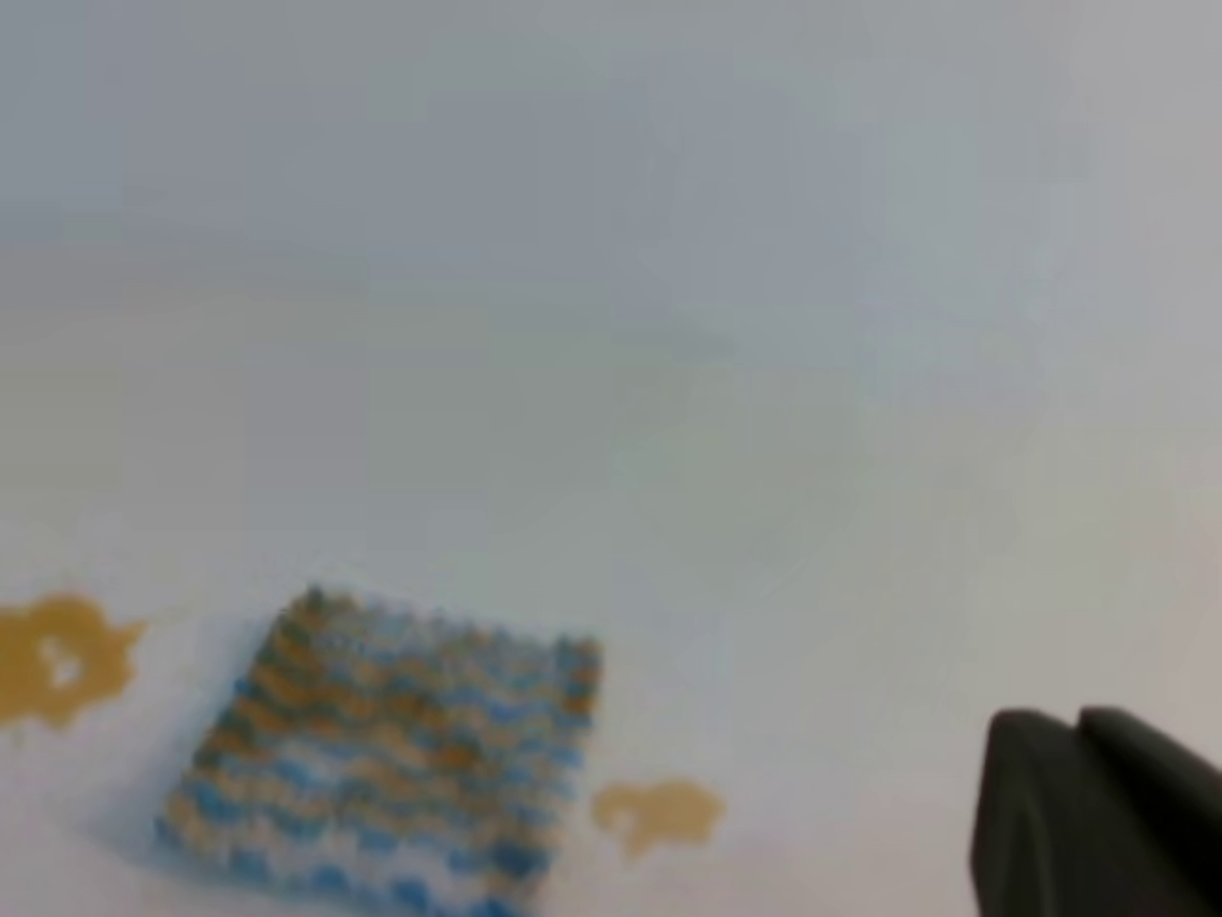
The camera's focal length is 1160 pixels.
> With a dark bar growing down from the image's top, would the larger stain at [58, 656] stay uncovered longer than the small blot at [653, 812]?
no
> To slide the small blot at [653, 812] away from the rag at [392, 755], which way should I push it, left or right, from the camera's view?
right
> Sweeping the rag at [392, 755] away from the larger stain at [58, 656] means moving it which way in the image, left or right?
right
> Drawing a vertical line through the small blot at [653, 812], how many of the larger stain at [58, 656] and the small blot at [653, 812] lie strictly to its left in the picture: one or none?
one
